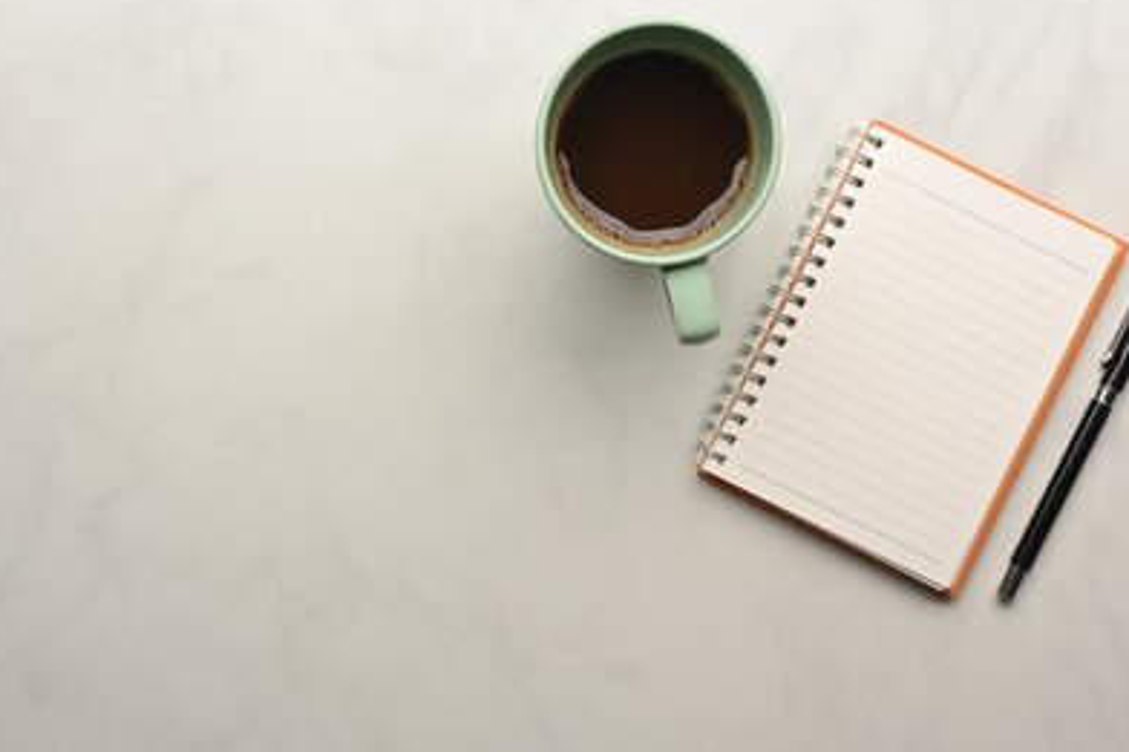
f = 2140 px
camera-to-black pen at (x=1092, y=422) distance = 82.0 cm
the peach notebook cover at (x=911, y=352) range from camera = 81.7 cm
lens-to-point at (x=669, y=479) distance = 83.3 cm
